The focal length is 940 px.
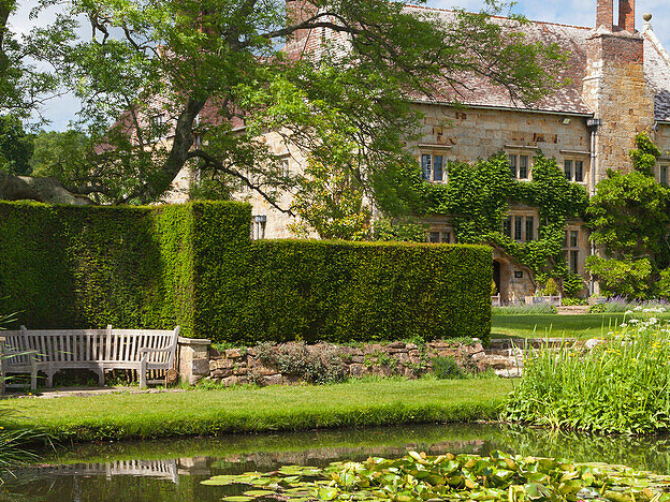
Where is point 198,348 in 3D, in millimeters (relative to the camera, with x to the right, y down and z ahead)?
(-2044, 1453, 14078)

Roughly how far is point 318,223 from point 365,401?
28.9 feet

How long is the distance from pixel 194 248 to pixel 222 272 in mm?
582

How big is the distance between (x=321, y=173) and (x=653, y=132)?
19.3m

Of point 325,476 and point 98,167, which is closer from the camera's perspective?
point 325,476

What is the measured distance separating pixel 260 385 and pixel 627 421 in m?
5.75

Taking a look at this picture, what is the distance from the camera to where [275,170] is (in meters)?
19.4

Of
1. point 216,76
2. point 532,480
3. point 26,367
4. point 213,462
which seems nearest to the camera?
point 532,480

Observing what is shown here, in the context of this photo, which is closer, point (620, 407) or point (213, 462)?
point (213, 462)

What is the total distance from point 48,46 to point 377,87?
6268 millimetres

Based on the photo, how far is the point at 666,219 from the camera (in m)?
32.5

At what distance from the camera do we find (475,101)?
30828 millimetres

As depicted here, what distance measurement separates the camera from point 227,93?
17537 mm

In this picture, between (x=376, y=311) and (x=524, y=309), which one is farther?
(x=524, y=309)

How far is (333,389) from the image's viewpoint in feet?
43.6

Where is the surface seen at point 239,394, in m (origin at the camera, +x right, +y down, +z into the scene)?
(-1.31, 1.97, 12.95)

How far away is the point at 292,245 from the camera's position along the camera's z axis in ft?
50.0

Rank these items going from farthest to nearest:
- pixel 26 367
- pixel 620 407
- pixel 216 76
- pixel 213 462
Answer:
pixel 216 76 > pixel 26 367 > pixel 620 407 > pixel 213 462

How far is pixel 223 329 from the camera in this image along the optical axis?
1457cm

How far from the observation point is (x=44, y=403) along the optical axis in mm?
11605

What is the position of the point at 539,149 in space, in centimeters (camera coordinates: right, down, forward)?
(697, -346, 3193)

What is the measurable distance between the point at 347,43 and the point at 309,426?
2037 centimetres

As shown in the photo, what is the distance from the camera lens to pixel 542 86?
67.7 feet
